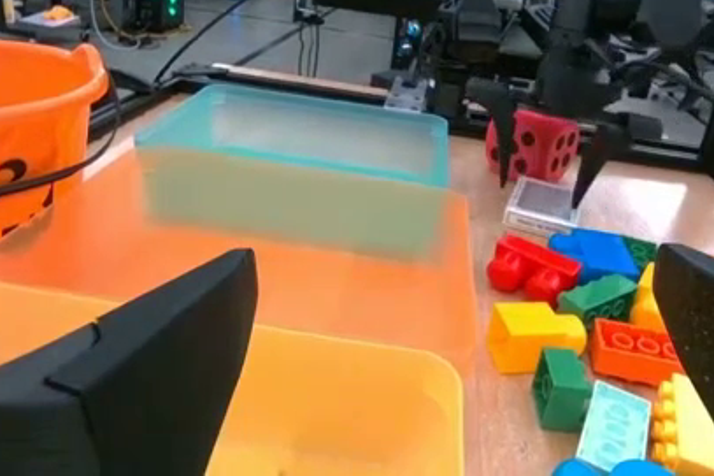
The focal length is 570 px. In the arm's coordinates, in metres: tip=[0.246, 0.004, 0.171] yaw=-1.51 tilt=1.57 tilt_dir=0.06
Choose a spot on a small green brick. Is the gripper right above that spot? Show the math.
Small green brick: at (560, 387)
Going straight down, the gripper lands: below the image
Gap right in the image ≈ 0.096 m
Gap up in the image ≈ 0.149 m
Image right, in the arm's axes = (cos(yaw), sin(yaw)) = (cos(-1.51), sin(-1.51)) = (0.061, -0.998)
Image up, in the arm's axes = (-sin(yaw), cos(yaw)) = (0.998, 0.061)
Move = gap right * image right + gap up * image up = 0.096 * (0.061, -0.998) + 0.149 * (0.998, 0.061) = (0.155, -0.087) m
Target = tip + move = (0.246, 0.004) + (0.155, -0.087) = (0.401, -0.083) m
Length of the move = sqrt(0.155^2 + (-0.087)^2) = 0.178 m
Lined up (within 0.02 m)? 0.178 >= 0.02, so no
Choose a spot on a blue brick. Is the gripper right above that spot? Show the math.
Blue brick: at (592, 246)
Going straight down, the gripper lands: below the image
Gap right in the image ≈ 0.161 m
Gap up in the image ≈ 0.308 m
Image right, in the arm's axes = (cos(yaw), sin(yaw)) = (cos(-1.51), sin(-1.51)) = (0.061, -0.998)
Image up, in the arm's axes = (-sin(yaw), cos(yaw)) = (0.998, 0.061)
Move = gap right * image right + gap up * image up = 0.161 * (0.061, -0.998) + 0.308 * (0.998, 0.061) = (0.317, -0.142) m
Target = tip + move = (0.246, 0.004) + (0.317, -0.142) = (0.563, -0.138) m
Length of the move = sqrt(0.317^2 + (-0.142)^2) = 0.347 m
Lined up (within 0.02 m)? 0.347 >= 0.02, so no
